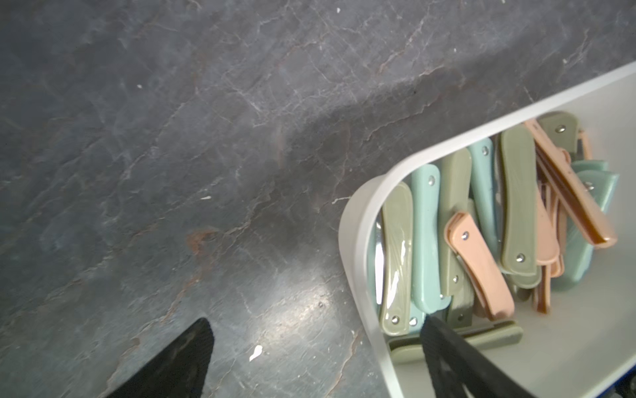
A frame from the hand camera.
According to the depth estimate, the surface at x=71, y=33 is 0.13 m from the camera.
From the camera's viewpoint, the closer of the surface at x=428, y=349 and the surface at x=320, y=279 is the surface at x=428, y=349.
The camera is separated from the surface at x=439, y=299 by 0.15 m.
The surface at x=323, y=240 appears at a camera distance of 0.16 m.
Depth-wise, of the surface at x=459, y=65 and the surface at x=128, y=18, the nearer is the surface at x=128, y=18.
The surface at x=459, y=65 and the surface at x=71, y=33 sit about 0.26 m from each other.
